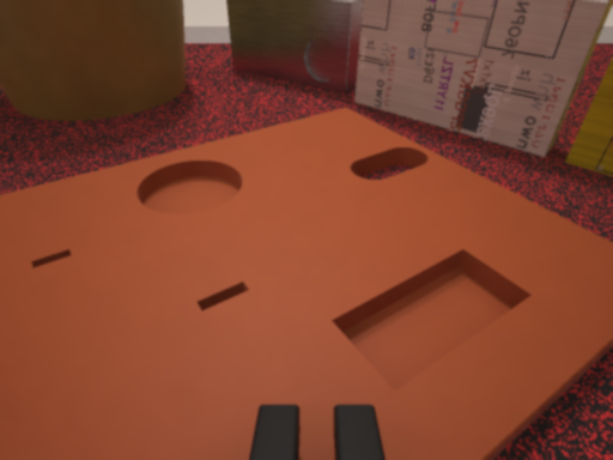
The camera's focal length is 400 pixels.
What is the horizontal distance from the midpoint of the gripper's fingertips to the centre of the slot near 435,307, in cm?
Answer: 5.8 cm
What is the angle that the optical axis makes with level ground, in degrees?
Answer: 38 deg
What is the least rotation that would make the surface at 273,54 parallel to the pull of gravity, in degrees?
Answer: 0 deg
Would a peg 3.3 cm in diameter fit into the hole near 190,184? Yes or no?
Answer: yes
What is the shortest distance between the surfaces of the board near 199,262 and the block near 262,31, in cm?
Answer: 5.7 cm
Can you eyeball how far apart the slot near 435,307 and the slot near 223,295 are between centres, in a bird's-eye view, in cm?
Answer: 7.1 cm
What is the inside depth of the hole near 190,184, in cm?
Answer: 1.0 cm
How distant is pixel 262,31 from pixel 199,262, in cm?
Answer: 26.2 cm
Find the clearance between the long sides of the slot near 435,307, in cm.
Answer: 2.9 cm
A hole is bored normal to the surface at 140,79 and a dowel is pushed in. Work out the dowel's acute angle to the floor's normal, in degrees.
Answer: 81 deg
